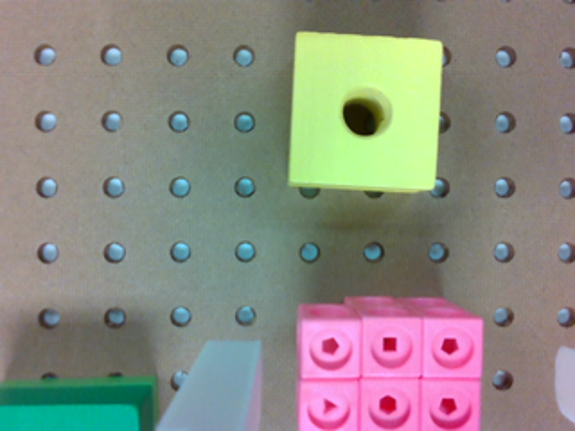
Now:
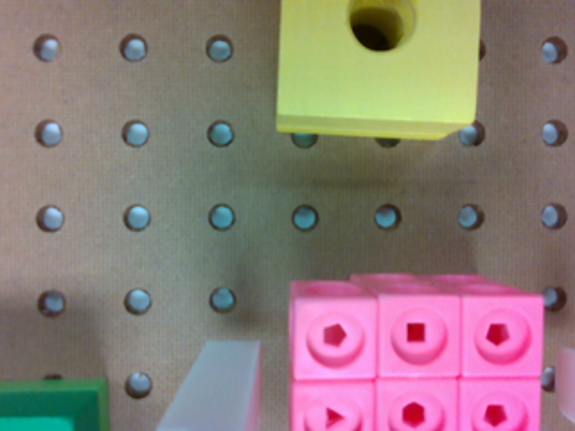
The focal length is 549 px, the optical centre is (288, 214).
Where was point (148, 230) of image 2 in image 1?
[188, 261]
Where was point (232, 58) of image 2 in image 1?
[254, 129]
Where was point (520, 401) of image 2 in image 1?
[466, 395]
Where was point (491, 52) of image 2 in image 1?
[455, 125]
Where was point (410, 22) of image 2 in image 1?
[388, 115]
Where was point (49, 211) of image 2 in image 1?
[113, 246]
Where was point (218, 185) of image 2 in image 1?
[242, 227]
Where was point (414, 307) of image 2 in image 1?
[388, 326]
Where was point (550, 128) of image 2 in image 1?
[502, 182]
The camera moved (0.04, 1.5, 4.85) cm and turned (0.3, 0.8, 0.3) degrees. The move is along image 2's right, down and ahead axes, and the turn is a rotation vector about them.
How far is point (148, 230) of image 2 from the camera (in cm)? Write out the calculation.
Same point in image 1: (188, 261)
Lens distortion: small
Without the rotation = (188, 261) rotated by (-0.3, -0.8, -0.3) degrees = (180, 265)
Parallax in y = 265 - 230 = 35 px
Pixels from centre = 265 - 214 = 51 px
Depth = (focal length × move down - pixels from centre × move ahead) / parallax = (549 × 1.5 - 51 × 4.85) / 35 = (823.5 - 247.35) / 35 = 576.15 / 35 = 16.5 cm
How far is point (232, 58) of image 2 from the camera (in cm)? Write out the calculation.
Same point in image 1: (254, 129)
Lens distortion: small
Without the rotation = (254, 129) rotated by (-0.3, -0.8, -0.3) degrees = (246, 132)
Parallax in y = 132 - 58 = 74 px
Pixels from centre = 132 - 214 = -82 px
Depth = (focal length × move down - pixels from centre × move ahead) / parallax = (549 × 1.5 - (-82) × 4.85) / 74 = (823.5 - (-397.7)) / 74 = 1221.2 / 74 = 16.5 cm
